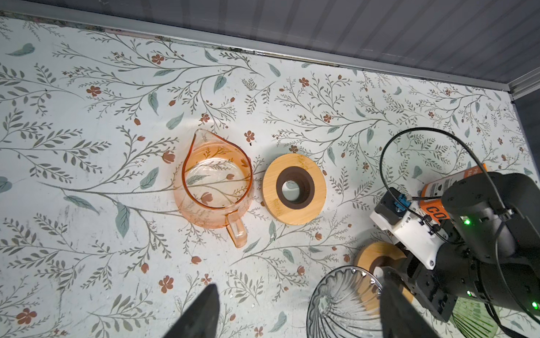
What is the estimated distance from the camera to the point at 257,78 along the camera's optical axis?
422 millimetres

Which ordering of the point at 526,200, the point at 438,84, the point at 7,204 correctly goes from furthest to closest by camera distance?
the point at 438,84, the point at 7,204, the point at 526,200

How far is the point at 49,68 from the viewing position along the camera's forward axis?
1.160 ft

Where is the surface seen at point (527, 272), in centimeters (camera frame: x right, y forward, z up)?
(22.7, 19.5, -8.5)

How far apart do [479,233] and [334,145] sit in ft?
0.826

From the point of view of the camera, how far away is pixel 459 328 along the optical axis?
31.1cm

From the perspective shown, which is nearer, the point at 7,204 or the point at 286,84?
the point at 7,204

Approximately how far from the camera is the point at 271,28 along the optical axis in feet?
1.453

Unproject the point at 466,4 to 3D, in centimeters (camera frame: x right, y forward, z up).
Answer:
(35.4, 38.9, 27.6)

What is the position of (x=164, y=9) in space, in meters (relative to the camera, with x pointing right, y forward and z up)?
(-0.166, 0.406, 0.239)

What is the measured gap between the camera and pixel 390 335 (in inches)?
3.24

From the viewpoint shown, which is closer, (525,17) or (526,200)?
(526,200)

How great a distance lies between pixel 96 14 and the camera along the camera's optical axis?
40.1 centimetres

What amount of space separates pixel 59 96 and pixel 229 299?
33.0 centimetres

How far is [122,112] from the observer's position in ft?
1.186

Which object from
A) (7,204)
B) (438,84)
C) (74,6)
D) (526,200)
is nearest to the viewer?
(526,200)

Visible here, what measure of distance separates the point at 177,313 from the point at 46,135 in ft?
0.845

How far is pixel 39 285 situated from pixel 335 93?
471 mm

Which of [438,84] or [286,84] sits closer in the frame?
[286,84]

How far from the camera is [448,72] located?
1.904 feet

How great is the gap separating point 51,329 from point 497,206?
446mm

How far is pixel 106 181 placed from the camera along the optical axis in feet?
1.106

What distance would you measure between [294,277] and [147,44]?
1.287ft
